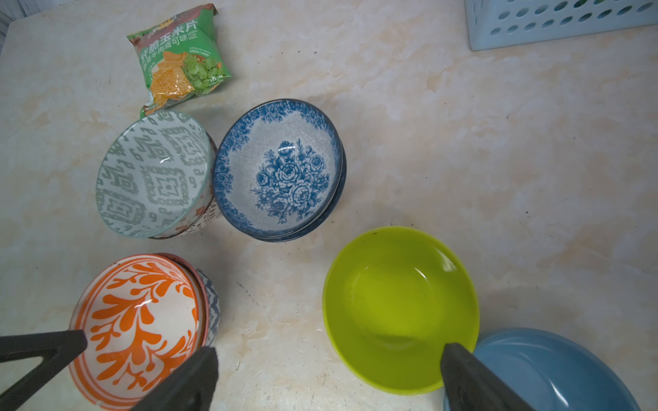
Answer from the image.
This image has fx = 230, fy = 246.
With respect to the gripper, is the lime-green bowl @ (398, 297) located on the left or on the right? Right.
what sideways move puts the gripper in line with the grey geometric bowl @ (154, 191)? 18.3 cm to the left.
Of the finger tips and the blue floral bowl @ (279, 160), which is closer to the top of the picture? The blue floral bowl @ (279, 160).
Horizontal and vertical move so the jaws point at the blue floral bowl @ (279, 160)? 4.9 cm to the left / 3.0 cm up.
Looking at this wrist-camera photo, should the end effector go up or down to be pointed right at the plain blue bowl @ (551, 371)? Down.
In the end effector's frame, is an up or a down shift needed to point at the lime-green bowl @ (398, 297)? Down.
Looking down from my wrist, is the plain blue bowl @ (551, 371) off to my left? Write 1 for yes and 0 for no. 0
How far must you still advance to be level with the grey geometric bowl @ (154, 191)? 16.3 cm.
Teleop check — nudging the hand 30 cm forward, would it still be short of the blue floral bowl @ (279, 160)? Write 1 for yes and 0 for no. 0
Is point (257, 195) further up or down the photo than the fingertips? Up.
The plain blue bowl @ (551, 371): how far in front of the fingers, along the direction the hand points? 4.6 cm.
